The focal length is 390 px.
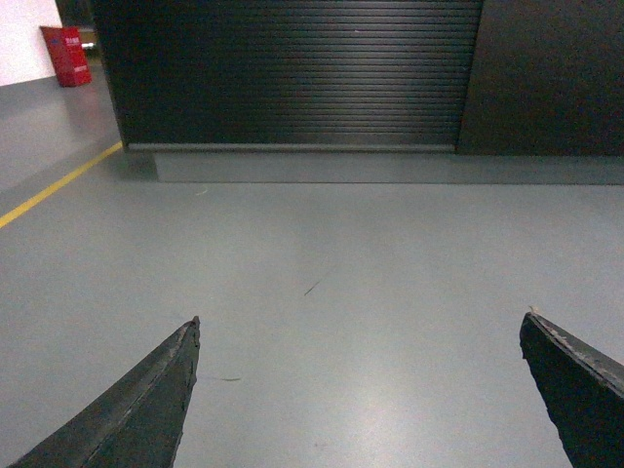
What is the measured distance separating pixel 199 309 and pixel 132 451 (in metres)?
0.90

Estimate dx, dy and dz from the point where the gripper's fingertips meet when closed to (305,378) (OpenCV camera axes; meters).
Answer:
(-0.038, 0.240, 0.653)

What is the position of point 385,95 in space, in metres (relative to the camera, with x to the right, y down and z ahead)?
(0.227, -0.514, 1.377)

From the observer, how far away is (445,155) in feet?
4.96

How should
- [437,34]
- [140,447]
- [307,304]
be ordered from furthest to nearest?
1. [437,34]
2. [307,304]
3. [140,447]

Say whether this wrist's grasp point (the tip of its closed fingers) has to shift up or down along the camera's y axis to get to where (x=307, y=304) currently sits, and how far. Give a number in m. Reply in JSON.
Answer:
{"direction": "down", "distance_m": 0.128}

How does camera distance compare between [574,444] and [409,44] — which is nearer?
[574,444]

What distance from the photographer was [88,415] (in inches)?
2.72

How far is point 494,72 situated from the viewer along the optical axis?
1.30 m

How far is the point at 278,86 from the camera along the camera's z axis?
4.517ft

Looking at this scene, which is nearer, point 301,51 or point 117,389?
point 117,389

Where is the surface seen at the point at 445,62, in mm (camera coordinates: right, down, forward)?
(414, -596, 1309)

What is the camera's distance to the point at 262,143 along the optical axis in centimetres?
148.1

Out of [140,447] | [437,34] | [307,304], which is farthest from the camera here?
[437,34]

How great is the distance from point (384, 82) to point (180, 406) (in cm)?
142.0

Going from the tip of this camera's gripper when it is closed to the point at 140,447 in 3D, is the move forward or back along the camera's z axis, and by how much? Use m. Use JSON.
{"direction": "back", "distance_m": 0.027}

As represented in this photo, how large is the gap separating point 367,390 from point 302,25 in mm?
1126

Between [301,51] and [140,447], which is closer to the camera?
[140,447]

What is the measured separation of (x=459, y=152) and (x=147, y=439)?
1509 mm

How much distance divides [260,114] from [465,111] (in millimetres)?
723

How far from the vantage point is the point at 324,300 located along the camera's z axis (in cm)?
95.5

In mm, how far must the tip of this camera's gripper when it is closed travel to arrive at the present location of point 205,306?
895

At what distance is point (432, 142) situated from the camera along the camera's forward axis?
4.739 ft

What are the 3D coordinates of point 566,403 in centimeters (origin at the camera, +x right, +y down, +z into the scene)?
(5.1, 3.3, 8.1)

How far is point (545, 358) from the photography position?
0.09m

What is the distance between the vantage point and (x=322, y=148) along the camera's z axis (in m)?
1.47

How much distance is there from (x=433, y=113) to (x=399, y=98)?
5.23 inches
